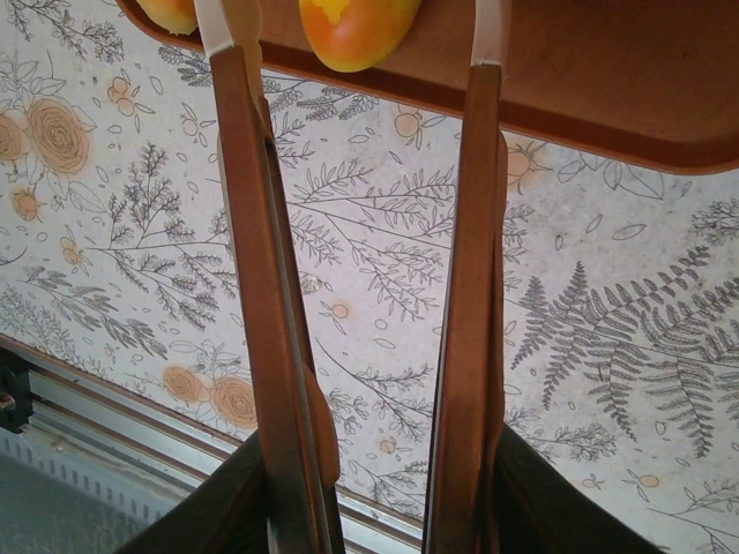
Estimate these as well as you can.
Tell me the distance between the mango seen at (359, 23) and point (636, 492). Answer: about 25.0 centimeters
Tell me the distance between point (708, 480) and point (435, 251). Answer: about 17.1 centimeters
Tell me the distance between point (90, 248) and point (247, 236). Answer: about 23.7 centimeters
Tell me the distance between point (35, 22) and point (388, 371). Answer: about 24.4 centimeters
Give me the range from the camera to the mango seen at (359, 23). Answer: about 14.7 centimeters
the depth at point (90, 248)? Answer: about 26.4 centimeters
